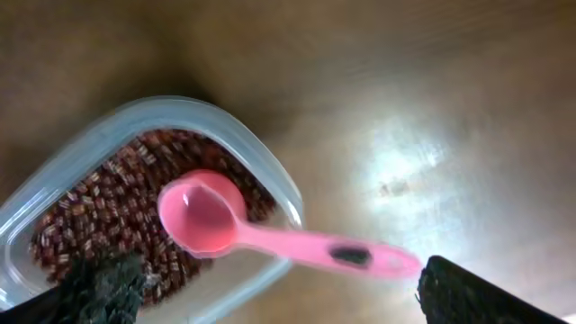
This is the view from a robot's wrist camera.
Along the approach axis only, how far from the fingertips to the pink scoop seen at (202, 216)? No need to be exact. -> 7 cm
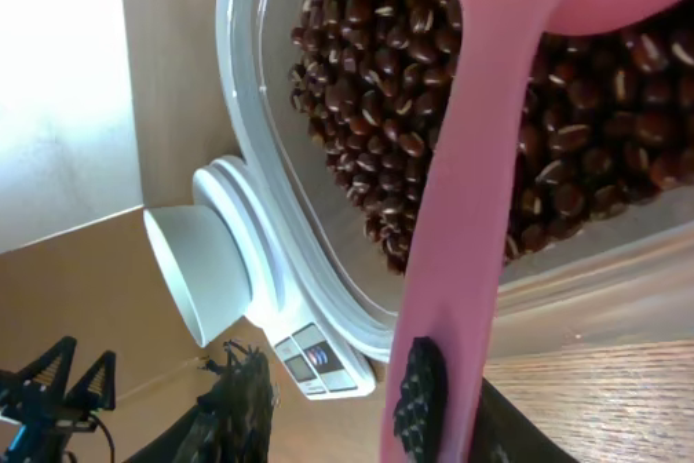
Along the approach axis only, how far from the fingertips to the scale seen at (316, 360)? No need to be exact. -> 20 cm
